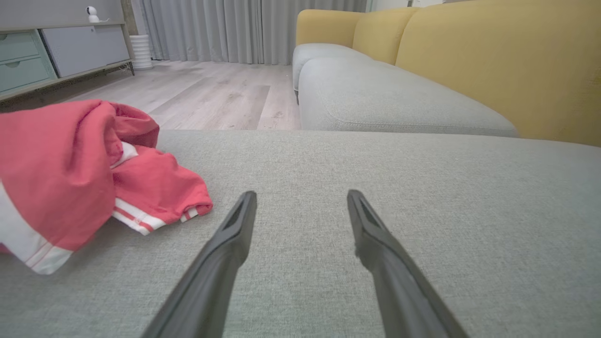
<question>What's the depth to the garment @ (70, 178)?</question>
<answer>Its depth is about 15 cm.</answer>
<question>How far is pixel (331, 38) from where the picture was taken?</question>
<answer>The camera is 245 cm from pixel (331, 38).</answer>
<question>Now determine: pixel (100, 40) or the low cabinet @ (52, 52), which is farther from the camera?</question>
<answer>Pixel (100, 40) is further away.</answer>
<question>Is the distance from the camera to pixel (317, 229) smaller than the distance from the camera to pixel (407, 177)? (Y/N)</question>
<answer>Y</answer>
